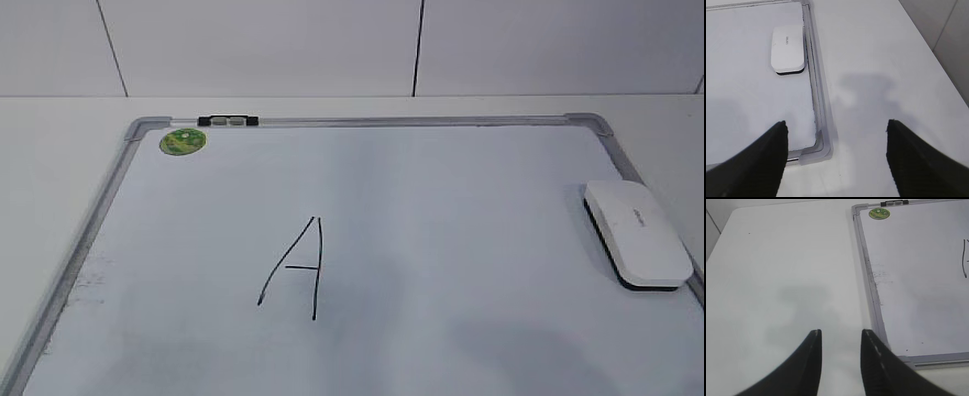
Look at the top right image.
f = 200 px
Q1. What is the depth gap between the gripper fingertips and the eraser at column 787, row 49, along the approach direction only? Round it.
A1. 29 centimeters.

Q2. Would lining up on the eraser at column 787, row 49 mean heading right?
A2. No.

